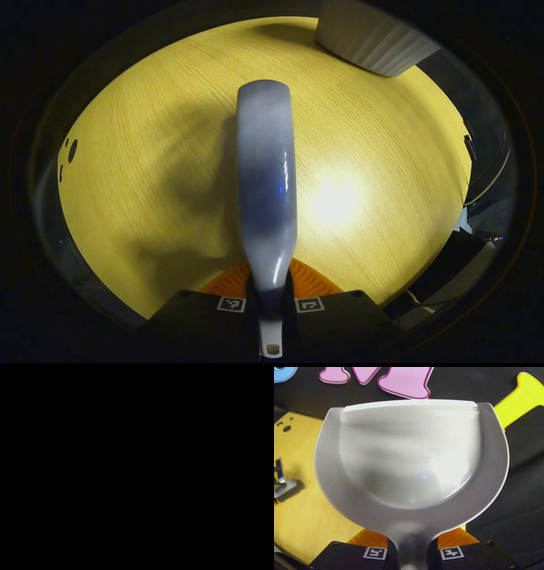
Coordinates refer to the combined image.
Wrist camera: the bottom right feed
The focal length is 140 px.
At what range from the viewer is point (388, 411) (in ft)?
0.507

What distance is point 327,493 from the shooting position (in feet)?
0.404

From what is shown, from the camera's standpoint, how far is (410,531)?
0.121 meters

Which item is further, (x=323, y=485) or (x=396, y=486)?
(x=396, y=486)

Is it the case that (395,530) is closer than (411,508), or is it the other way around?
(395,530)

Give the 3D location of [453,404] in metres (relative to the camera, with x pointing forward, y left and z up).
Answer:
(0.147, -0.059, 0.093)

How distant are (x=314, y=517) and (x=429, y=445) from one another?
0.416 meters

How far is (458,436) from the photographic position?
0.165 m

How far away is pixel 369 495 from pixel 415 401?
0.152m

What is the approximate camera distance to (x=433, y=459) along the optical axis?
17.2 cm

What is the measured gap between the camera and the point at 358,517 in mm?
125

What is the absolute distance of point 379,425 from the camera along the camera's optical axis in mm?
167

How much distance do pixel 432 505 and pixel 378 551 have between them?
0.104 m

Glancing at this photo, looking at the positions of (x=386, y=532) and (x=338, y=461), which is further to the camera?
(x=338, y=461)

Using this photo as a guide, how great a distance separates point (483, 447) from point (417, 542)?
0.152m

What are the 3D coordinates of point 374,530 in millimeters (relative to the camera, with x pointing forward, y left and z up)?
(112, 33, -68)

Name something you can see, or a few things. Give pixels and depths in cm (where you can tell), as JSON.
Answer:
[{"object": "broom", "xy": [286, 488]}, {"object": "desktop", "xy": [301, 511]}, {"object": "grey dustpan", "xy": [410, 461], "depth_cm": 17.5}]

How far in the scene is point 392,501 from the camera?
6.73 inches
